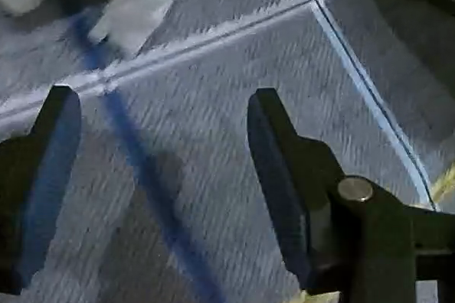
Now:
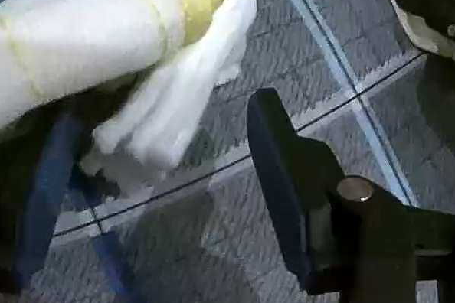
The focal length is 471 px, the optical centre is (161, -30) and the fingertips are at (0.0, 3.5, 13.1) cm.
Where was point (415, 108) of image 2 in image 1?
[369, 12]
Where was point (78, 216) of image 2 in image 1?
[87, 76]
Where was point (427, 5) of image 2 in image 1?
out of view
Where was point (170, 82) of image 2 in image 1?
out of view
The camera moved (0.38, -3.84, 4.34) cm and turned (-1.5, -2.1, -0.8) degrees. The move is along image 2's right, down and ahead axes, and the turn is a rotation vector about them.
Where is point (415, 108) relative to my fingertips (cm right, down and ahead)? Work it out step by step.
Match in image 1: (369, 12)
Lens distortion: too large to triangulate
Estimated depth ≈ 16.2 cm
Right of the camera ≈ 10.1 cm
Down from the camera ≈ 5.5 cm
Offset = (right, down, depth) − fingertips = (10.1, 5.5, 16.2) − (0.0, 3.5, 13.1) = (10.1, 2.0, 3.1) cm
Between the fingers? no
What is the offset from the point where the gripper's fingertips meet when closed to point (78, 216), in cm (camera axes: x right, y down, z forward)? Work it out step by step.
Match in image 1: (87, 76)
Lens distortion: too large to triangulate
Estimated depth ≈ 12.3 cm
Right of the camera ≈ -2.4 cm
Down from the camera ≈ 7.2 cm
Offset = (right, down, depth) − fingertips = (-2.4, 7.2, 12.3) − (0.0, 3.5, 13.1) = (-2.4, 3.7, -0.8) cm
Between the fingers? no
